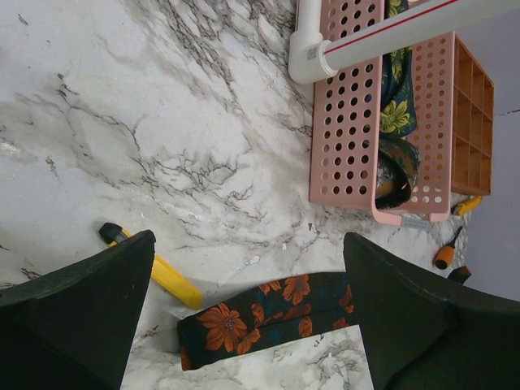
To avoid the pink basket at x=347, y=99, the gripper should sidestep left.
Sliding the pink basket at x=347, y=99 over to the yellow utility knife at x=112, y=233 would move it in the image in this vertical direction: down.
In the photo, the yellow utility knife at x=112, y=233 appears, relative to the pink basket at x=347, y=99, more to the left.
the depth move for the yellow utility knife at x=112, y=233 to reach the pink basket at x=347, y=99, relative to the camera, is farther
